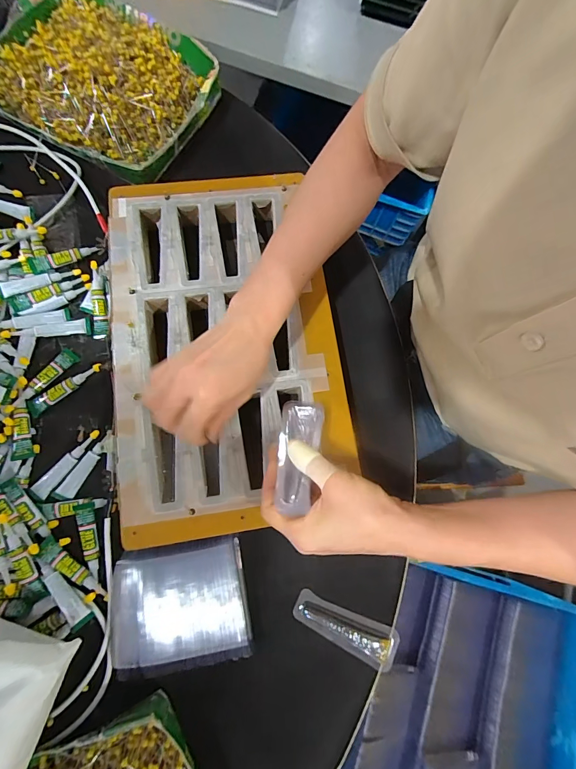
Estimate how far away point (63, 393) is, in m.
0.37
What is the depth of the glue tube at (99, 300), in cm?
39.5
